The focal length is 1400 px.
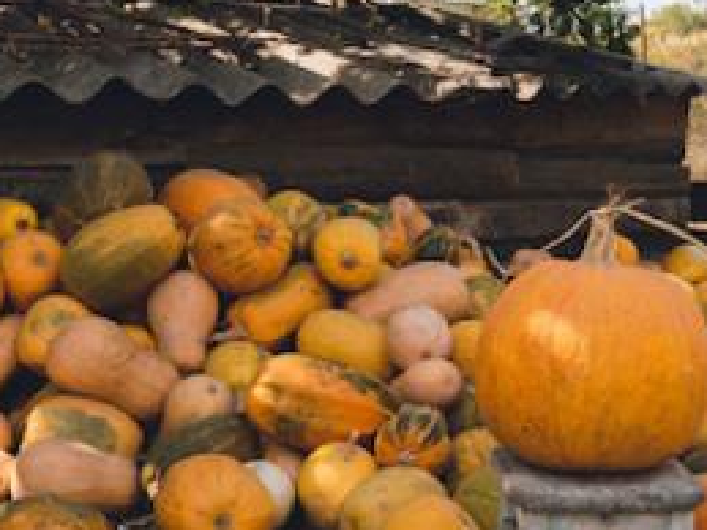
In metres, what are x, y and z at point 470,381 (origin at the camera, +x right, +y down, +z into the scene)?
(0.47, 0.46, 5.57)

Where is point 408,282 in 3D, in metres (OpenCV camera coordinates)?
(0.23, 0.07, 5.89)

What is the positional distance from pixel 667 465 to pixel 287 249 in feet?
6.87

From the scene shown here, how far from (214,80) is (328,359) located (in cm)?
180

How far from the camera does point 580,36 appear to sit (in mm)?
10307

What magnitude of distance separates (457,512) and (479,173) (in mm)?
3603

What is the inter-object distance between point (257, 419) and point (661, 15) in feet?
155

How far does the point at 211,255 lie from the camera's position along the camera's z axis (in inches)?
220

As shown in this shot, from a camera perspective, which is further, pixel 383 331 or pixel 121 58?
pixel 121 58

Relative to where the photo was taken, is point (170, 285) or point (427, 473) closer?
point (427, 473)

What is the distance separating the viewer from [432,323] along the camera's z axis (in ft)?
18.0

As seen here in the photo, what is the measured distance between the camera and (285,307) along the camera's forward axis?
5.69 meters

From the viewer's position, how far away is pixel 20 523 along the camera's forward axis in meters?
4.30

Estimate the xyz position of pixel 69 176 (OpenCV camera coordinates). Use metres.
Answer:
(-1.23, -0.39, 6.10)

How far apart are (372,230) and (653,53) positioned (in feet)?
94.2

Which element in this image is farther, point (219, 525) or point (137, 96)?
point (137, 96)

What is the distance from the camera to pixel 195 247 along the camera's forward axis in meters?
5.66

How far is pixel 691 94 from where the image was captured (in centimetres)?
844

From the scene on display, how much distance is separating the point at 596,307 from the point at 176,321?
2.24 m

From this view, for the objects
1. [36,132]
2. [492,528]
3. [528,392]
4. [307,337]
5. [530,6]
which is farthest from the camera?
[530,6]

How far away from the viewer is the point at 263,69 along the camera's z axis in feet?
23.3

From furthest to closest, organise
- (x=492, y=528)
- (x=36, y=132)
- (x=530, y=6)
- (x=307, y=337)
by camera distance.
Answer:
(x=530, y=6) → (x=36, y=132) → (x=307, y=337) → (x=492, y=528)

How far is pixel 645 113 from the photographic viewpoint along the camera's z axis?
8.42m
